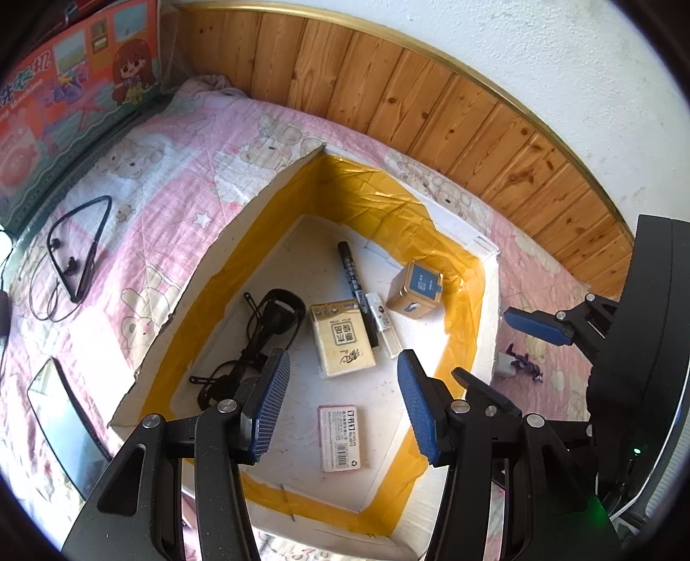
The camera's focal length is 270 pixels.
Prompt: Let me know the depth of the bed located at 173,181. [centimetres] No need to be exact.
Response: Approximately 31 centimetres.

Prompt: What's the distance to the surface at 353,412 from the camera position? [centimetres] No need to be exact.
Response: Approximately 24 centimetres.

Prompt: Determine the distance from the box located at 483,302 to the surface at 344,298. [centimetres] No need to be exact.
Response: Approximately 15 centimetres.

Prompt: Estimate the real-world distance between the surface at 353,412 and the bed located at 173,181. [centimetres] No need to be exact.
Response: Approximately 38 centimetres.

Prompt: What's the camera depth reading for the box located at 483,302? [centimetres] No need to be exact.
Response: Approximately 24 centimetres.

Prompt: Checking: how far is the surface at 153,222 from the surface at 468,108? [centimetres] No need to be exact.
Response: Approximately 52 centimetres.

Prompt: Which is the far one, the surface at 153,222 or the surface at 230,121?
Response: The surface at 230,121.

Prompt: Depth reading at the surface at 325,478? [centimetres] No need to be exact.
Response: Approximately 22 centimetres.

